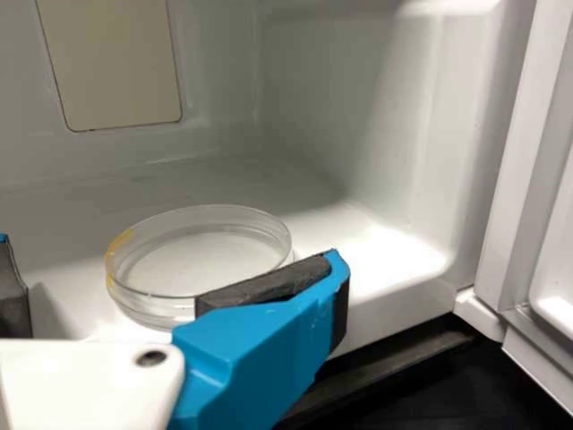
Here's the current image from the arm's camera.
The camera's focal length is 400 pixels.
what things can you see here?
there's a clear round dish, a white chamber with a beige panel on its back wall, part of an open door, and a blue, white and dark grey gripper.
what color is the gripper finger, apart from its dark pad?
it's bright blue.
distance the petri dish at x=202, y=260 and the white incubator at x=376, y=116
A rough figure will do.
14 centimeters
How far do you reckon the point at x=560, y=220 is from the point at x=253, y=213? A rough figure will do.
16 centimeters
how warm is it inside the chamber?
i can't tell the temperature from a photo.
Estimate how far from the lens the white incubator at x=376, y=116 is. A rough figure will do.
26 centimeters
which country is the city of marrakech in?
morocco
